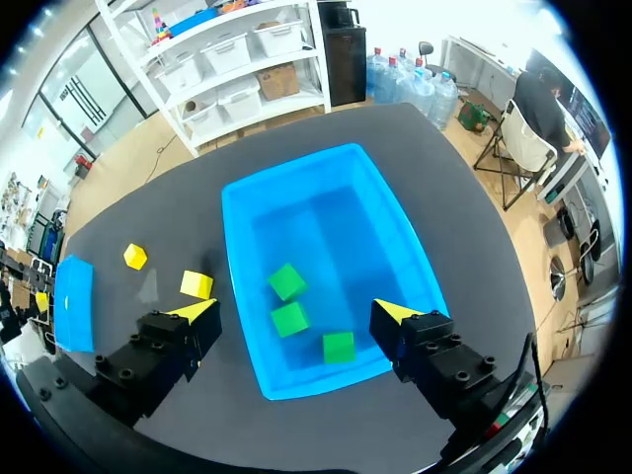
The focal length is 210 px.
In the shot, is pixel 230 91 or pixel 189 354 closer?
pixel 189 354

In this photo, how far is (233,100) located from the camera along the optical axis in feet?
3.768

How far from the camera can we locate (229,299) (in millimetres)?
246

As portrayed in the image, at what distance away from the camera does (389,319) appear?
0.274 ft

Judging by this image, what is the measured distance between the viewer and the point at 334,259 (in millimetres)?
243

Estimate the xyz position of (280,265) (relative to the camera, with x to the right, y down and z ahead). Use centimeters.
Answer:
(-2.7, 4.2, 25.1)

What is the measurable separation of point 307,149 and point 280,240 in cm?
16.5

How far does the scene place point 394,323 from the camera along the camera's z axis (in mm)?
79

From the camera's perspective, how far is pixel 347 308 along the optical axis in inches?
8.57

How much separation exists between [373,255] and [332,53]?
148.4 centimetres

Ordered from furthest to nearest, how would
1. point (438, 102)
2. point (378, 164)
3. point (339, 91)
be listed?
point (339, 91), point (438, 102), point (378, 164)

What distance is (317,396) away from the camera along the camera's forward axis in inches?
7.16

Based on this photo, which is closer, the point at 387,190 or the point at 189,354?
the point at 189,354

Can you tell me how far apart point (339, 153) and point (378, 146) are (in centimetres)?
13.3

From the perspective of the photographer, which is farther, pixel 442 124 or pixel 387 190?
pixel 442 124

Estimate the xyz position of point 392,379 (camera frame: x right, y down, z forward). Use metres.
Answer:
(0.101, 0.169, 0.176)

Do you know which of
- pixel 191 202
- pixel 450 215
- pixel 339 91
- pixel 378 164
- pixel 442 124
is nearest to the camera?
pixel 450 215

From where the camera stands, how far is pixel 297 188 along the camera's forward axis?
0.255 m

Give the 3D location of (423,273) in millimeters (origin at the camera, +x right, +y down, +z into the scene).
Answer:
(106, 38, 162)

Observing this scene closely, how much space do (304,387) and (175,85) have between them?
1.569 metres

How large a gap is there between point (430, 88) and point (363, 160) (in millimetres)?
1322

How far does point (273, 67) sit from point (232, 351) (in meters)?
1.594

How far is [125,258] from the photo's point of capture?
0.879ft
